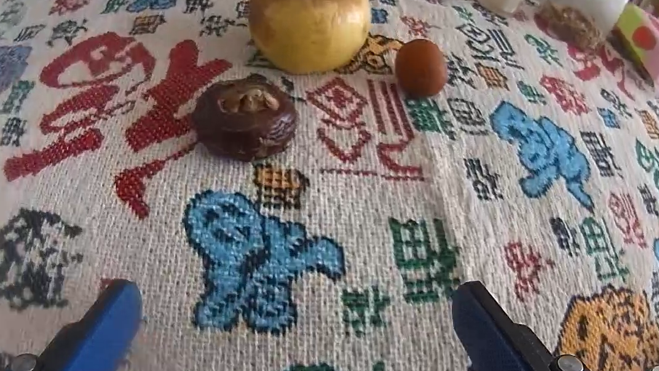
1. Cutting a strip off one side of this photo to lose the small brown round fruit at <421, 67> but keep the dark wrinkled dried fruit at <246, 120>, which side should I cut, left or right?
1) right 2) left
1
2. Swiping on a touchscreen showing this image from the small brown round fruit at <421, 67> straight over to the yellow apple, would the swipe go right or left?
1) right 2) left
2
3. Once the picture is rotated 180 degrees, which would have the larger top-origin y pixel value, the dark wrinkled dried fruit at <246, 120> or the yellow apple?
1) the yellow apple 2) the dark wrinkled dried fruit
1
